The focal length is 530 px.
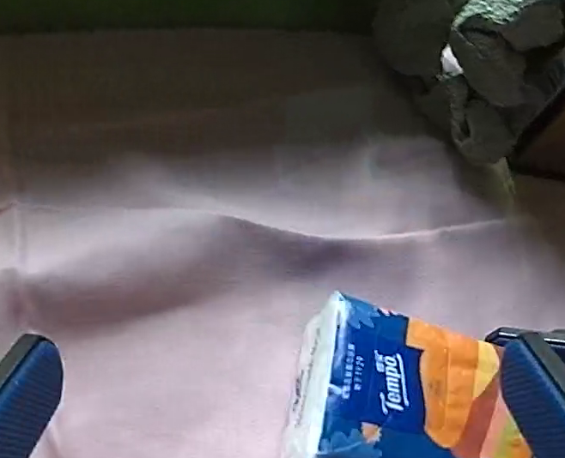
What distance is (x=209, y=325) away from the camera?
0.153m

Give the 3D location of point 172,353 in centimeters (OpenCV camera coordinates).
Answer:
(-3.1, 3.6, 14.5)

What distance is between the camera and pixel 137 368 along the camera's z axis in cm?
13.9

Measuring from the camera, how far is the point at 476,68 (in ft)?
0.672

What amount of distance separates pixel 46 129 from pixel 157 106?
43 mm

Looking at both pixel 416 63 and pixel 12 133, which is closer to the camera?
pixel 12 133

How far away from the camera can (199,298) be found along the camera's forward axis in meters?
0.156

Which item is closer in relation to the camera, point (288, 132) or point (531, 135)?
point (288, 132)

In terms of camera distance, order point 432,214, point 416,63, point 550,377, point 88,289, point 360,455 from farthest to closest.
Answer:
point 416,63 → point 432,214 → point 88,289 → point 360,455 → point 550,377

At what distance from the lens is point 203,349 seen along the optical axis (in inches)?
5.87

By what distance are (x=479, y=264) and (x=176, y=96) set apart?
137 millimetres

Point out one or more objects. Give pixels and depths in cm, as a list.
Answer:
- pink bed sheet (199, 229): 16.4 cm

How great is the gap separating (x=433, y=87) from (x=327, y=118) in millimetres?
55

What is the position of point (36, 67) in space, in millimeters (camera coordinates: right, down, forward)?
(-94, -60, 179)

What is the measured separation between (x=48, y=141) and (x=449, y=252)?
154 mm

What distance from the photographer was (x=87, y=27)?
19.6 centimetres

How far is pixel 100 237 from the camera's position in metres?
0.153

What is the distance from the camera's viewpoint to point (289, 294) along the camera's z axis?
0.167 m
